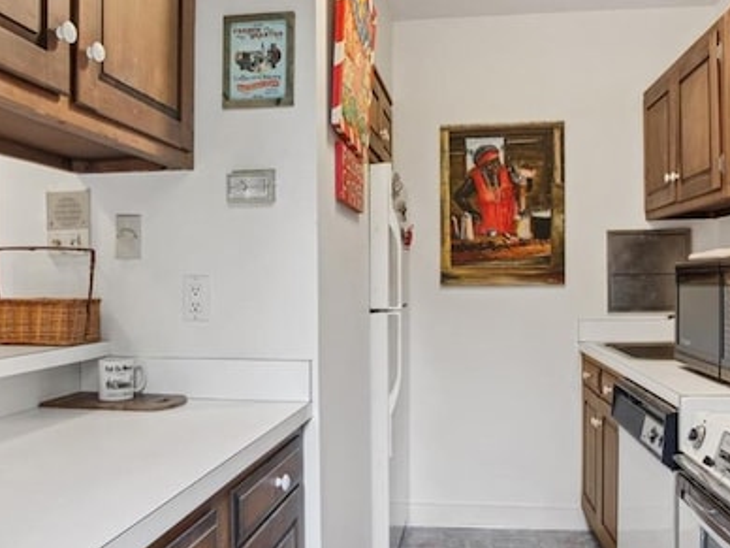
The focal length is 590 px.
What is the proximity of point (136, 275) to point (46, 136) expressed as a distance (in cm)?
42

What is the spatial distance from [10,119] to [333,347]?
94 centimetres

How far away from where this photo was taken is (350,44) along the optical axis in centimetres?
176

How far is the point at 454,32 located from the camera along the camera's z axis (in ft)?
10.2

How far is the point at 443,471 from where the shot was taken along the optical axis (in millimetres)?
3097

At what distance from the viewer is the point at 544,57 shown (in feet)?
9.98

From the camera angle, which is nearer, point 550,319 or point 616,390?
point 616,390

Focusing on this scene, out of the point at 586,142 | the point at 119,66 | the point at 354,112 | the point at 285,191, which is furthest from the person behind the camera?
the point at 586,142

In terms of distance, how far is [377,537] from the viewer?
2.33 m

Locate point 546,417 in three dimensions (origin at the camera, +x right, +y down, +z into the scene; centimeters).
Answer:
(96, 75, 301)

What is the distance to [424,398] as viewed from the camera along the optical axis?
3122 mm

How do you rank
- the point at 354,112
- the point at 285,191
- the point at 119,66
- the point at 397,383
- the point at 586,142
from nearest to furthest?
the point at 119,66
the point at 285,191
the point at 354,112
the point at 397,383
the point at 586,142

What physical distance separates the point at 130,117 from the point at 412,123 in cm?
201

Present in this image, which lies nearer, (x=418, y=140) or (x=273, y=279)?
(x=273, y=279)

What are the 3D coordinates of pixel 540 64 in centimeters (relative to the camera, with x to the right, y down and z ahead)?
(93, -110, 305)

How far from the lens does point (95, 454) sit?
3.63 ft

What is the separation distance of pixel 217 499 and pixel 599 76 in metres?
2.83

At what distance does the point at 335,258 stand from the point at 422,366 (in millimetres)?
1538

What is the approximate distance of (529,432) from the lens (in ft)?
9.93

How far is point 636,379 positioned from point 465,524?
1.46 metres

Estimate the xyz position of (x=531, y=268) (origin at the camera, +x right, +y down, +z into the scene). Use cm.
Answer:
(88, -3, 302)

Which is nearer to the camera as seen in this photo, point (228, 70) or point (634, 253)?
point (228, 70)

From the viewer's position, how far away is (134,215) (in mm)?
1643
